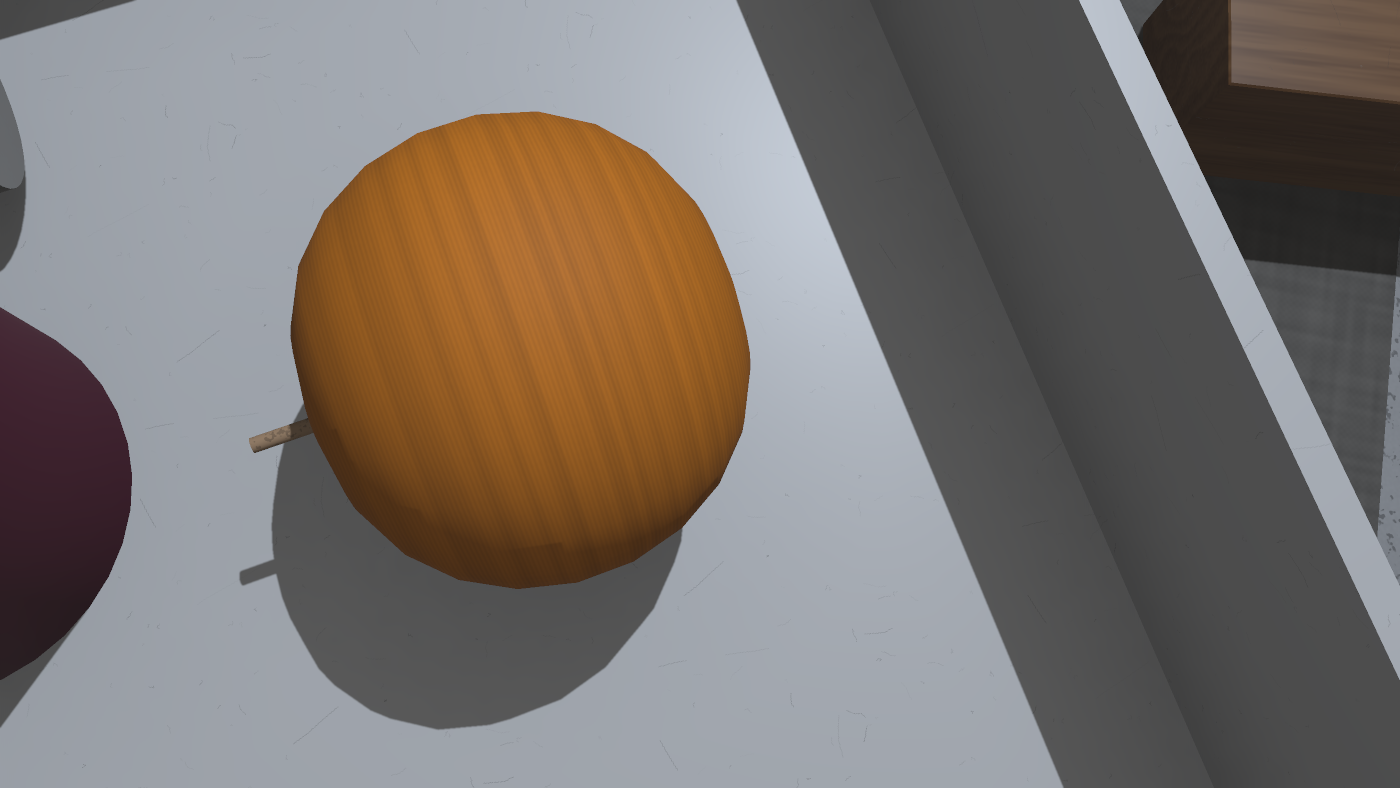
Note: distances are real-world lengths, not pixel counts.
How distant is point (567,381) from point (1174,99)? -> ~14.7 cm
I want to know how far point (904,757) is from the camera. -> ~22.9 cm
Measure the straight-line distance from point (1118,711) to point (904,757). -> ~4.1 cm
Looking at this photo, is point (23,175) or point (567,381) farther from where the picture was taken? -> point (23,175)
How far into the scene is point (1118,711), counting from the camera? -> ~23.4 cm
